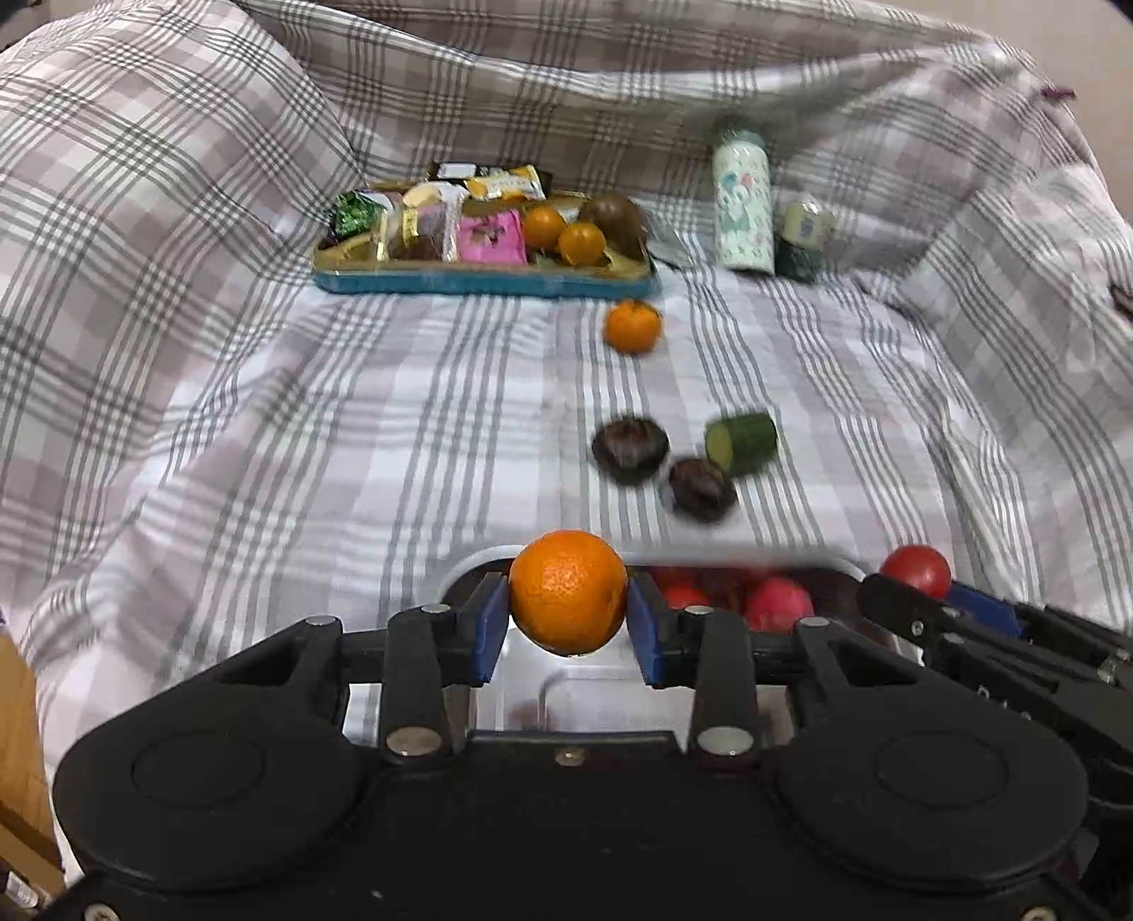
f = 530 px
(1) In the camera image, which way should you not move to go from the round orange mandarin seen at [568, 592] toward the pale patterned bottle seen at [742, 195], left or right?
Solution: Left
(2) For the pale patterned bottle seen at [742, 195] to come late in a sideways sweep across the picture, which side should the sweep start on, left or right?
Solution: Left
